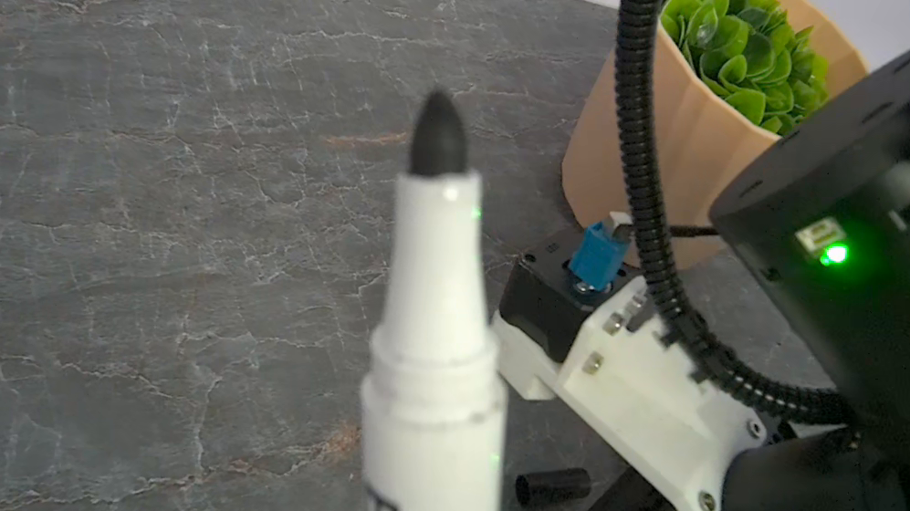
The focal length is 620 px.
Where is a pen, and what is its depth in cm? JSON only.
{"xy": [431, 388], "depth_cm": 5.4}
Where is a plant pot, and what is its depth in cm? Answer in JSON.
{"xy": [705, 137], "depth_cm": 28.6}
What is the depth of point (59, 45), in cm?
33.9
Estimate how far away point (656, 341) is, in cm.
19.9
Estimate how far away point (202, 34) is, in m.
0.372
